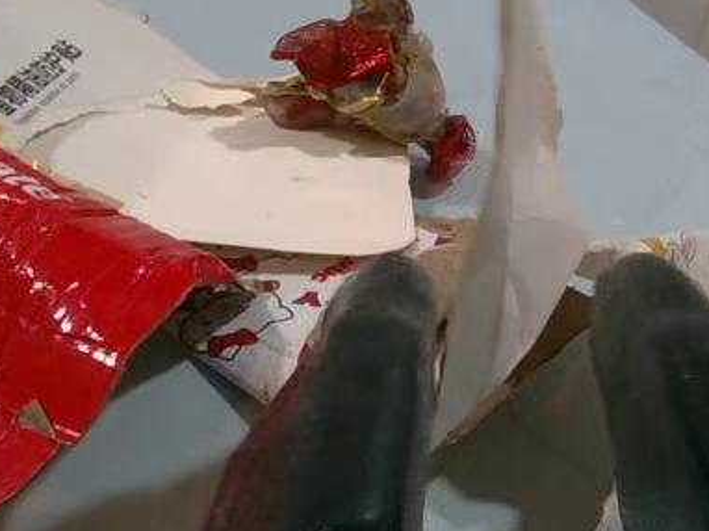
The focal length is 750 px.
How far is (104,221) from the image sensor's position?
0.16m

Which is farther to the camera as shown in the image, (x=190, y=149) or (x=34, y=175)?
(x=190, y=149)

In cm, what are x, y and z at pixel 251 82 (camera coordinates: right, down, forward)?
(-3.8, -6.8, 28.8)

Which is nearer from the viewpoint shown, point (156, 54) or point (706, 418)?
point (706, 418)

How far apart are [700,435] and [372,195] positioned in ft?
0.58

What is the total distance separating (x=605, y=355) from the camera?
0.08m

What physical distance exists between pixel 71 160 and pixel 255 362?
3.43 inches

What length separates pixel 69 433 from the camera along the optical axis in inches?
4.93

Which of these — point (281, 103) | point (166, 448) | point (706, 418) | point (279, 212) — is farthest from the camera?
point (281, 103)

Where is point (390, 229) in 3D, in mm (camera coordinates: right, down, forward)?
(11, -10, 219)

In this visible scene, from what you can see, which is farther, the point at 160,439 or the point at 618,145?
the point at 618,145

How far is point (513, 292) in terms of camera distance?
9.9 centimetres

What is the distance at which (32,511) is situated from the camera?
5.69 inches

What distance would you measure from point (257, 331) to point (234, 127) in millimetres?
113

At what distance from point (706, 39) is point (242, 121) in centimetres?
72.8

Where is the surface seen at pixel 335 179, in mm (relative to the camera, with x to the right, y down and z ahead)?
(-6, -27, 240)

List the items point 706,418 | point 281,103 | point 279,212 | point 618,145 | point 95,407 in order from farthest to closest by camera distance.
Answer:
point 618,145 → point 281,103 → point 279,212 → point 95,407 → point 706,418

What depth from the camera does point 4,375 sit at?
0.13 m

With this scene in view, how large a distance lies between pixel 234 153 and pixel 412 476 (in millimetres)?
196

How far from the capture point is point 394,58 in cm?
24.8

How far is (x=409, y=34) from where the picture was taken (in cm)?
25.6

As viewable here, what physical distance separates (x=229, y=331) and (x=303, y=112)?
0.375 ft

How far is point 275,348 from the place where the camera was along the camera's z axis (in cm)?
17.1
